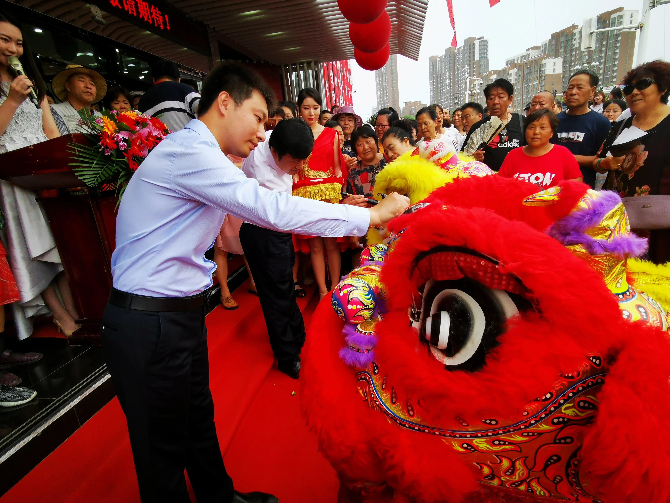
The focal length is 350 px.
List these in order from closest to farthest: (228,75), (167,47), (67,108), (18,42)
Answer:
(228,75) → (18,42) → (67,108) → (167,47)

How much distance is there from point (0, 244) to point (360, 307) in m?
1.98

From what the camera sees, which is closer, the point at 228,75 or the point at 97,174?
the point at 228,75

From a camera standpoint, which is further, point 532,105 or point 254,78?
point 532,105

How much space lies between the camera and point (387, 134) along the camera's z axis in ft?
9.14

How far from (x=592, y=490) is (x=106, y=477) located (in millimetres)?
1693

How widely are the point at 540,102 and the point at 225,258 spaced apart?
350 cm

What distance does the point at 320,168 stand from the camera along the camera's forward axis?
10.1 feet

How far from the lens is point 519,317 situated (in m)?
0.67

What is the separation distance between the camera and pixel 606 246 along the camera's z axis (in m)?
0.77

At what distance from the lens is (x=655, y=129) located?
2139 millimetres

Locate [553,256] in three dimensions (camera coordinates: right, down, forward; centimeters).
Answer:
(39, 1, 64)

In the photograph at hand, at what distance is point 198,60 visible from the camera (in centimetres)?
660

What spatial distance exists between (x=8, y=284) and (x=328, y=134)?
7.89 feet

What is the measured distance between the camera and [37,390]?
1681mm

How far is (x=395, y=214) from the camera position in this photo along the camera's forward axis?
44.0 inches

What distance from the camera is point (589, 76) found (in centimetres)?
313

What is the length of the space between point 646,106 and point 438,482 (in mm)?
2640

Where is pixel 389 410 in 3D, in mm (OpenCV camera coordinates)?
(133, 384, 852)

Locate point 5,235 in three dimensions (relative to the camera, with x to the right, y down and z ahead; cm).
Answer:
(-183, -9, 196)

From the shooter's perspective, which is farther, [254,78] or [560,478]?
[254,78]

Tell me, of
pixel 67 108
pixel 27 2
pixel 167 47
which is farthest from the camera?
pixel 167 47

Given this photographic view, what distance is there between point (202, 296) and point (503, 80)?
3597 mm
